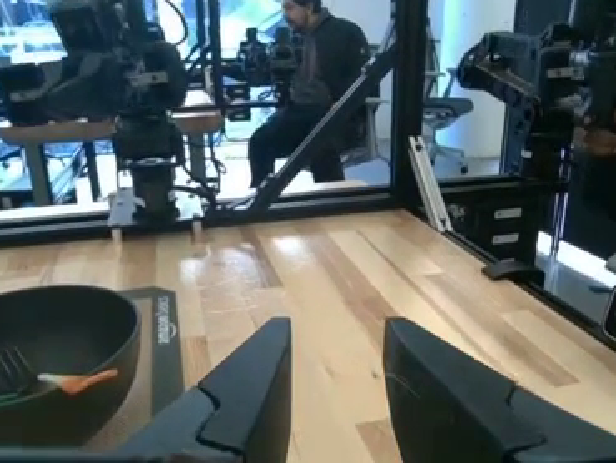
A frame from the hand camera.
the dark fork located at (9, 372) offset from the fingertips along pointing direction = 9.2 inches
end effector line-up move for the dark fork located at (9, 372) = 8.4 inches left; 6.2 inches down
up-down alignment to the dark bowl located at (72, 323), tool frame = 5.2 inches down
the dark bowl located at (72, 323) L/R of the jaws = left
